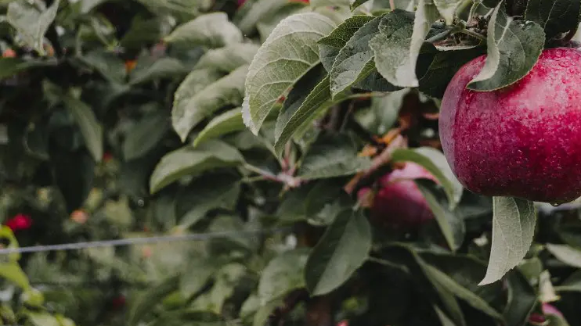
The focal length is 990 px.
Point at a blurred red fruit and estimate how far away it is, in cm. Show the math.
Pixel: (401, 198)
Opposite edges: (391, 227), (414, 163)
Apparent span = sqrt((414 - 391)^2 + (227 - 163)^2) = 68 px
Physical span: about 5.0 cm
Depth = focal length * physical span / apparent span = 990 * 5.0 / 68 = 72.8 cm
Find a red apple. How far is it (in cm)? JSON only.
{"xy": [532, 128], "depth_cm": 45.8}
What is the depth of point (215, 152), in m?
0.709
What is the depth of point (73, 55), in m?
0.801
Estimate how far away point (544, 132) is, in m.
0.459
